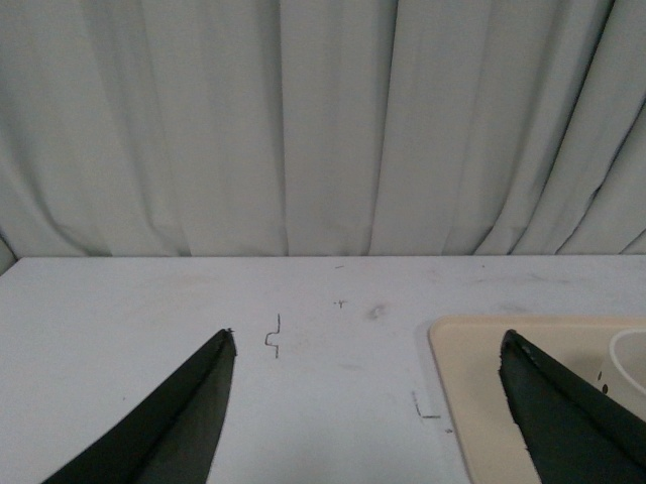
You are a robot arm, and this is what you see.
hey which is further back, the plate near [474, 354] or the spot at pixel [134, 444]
The plate near [474, 354]

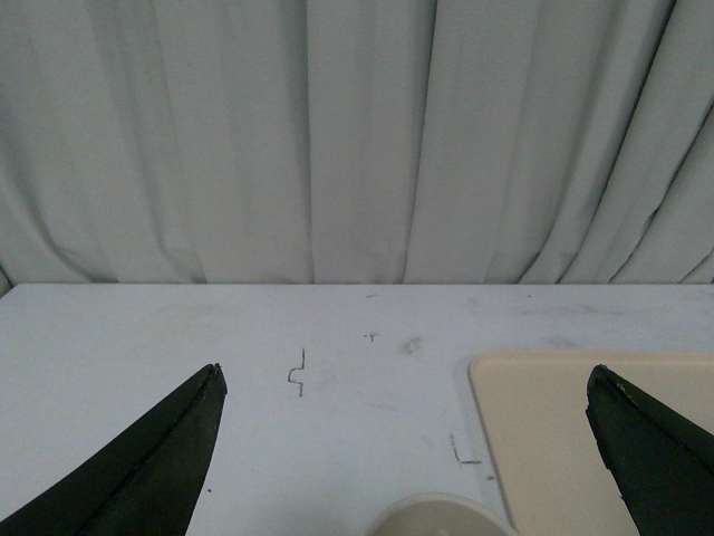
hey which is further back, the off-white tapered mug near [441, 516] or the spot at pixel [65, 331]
The spot at pixel [65, 331]

